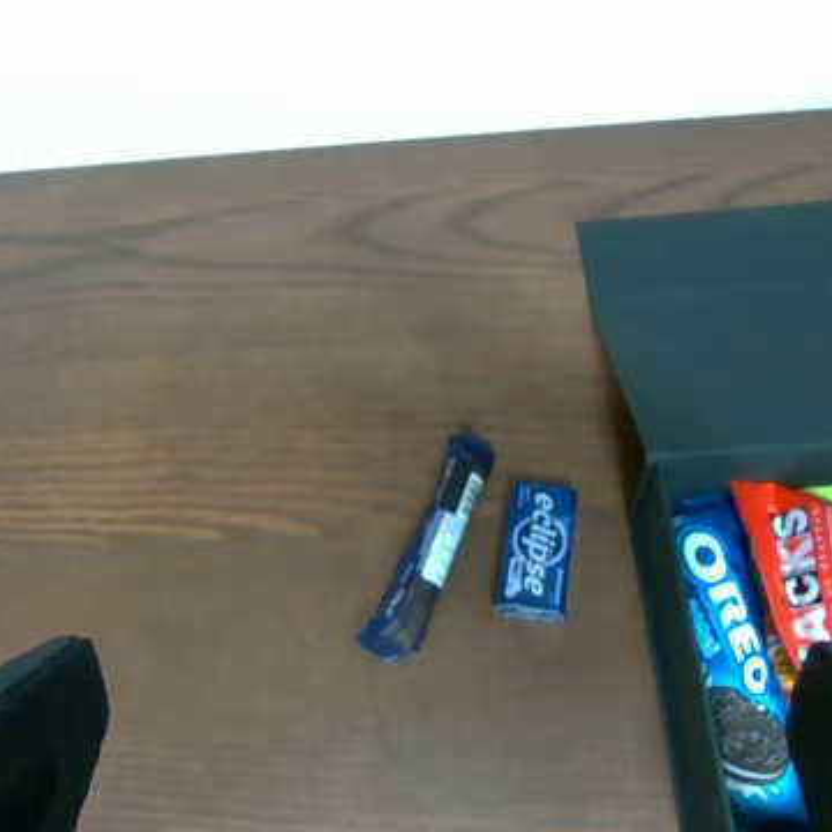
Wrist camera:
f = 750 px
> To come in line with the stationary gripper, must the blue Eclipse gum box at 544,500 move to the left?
Yes.
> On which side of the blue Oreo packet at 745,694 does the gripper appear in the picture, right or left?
left
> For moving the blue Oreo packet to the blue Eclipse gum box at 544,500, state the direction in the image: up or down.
up
